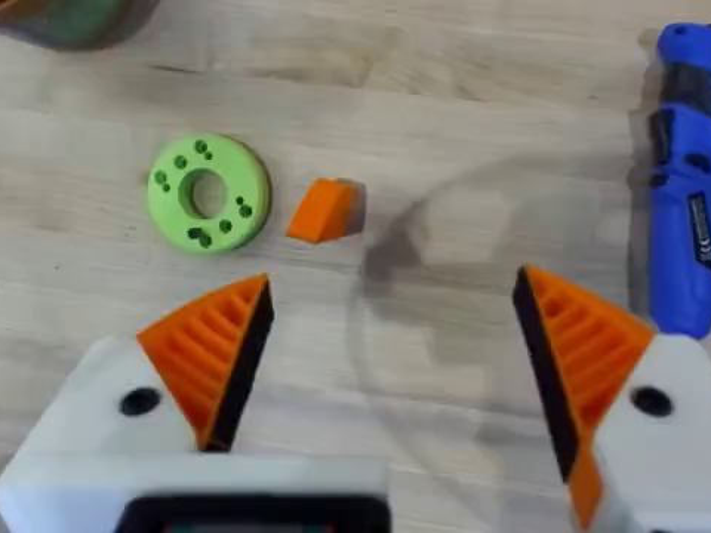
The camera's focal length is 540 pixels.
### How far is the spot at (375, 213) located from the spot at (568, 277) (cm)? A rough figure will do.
approx. 15 cm

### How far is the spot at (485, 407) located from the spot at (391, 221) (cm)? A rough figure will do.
approx. 16 cm

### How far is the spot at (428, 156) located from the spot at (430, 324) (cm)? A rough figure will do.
approx. 13 cm

